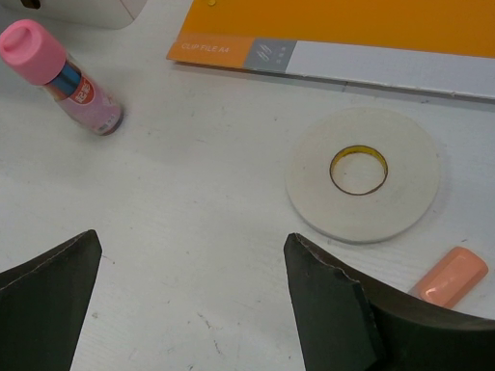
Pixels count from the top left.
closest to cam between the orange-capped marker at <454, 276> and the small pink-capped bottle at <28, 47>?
The orange-capped marker
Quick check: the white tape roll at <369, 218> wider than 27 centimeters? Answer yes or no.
No
